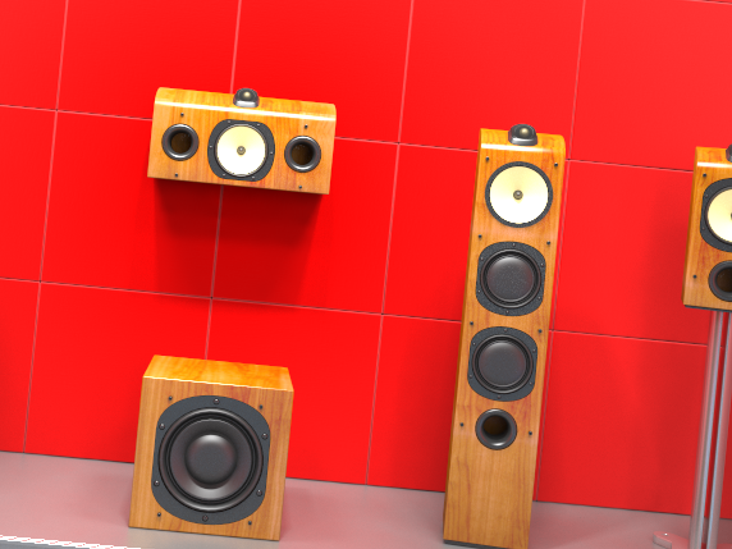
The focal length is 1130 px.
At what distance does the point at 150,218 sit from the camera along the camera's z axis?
128 inches

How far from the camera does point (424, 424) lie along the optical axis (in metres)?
3.37

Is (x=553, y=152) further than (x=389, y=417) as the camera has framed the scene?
No

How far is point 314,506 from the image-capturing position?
3.08 metres

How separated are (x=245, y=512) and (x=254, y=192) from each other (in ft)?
3.20

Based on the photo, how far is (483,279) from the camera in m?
2.84

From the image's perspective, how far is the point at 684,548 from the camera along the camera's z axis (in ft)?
9.94

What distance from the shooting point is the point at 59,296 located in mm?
3232

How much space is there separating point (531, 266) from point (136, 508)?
3.66ft

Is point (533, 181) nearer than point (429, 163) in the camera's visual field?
Yes

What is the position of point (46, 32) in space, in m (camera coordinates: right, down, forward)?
(-0.92, -0.70, 3.17)

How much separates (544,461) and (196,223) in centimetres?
123

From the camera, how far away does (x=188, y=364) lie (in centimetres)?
292

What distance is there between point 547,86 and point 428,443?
43.1 inches

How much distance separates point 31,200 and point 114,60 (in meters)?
0.47

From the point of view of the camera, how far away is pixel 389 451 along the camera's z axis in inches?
133

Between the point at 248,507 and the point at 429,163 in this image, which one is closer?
the point at 248,507

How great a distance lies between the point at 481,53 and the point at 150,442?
58.5 inches

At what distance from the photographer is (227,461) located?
270 centimetres

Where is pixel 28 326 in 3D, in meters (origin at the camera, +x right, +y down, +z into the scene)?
(-0.98, 0.15, 3.23)

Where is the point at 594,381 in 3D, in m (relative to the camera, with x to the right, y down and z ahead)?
(0.66, 0.31, 3.42)
